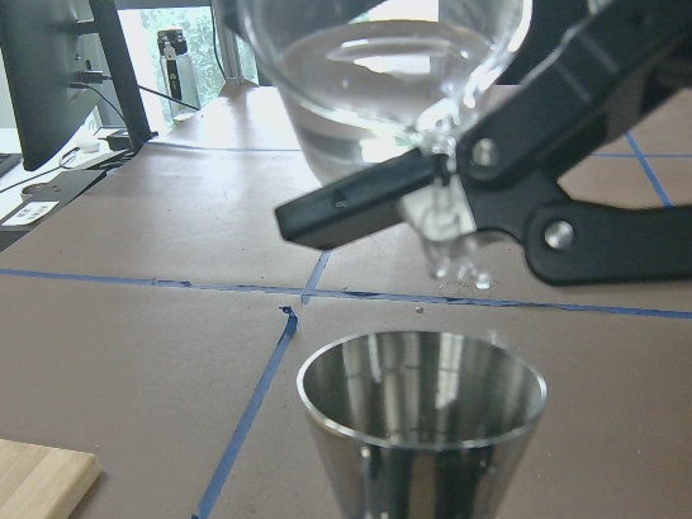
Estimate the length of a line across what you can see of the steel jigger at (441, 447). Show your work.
Actual size ≈ 5.9 cm
Opposite edges: (317, 447), (526, 447)
Size in the image = 526 - 317 = 209 px
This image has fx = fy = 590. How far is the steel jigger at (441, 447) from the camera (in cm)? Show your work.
Depth = focal length * actual size / size in the image = 590 * 5.9 / 209 = 16.7 cm
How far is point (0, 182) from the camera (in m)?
1.19
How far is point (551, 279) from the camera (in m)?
0.12
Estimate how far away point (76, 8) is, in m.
1.02
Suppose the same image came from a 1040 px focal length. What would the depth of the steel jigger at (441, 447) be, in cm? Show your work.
Depth = focal length * actual size / size in the image = 1040 * 5.9 / 209 = 29.4 cm
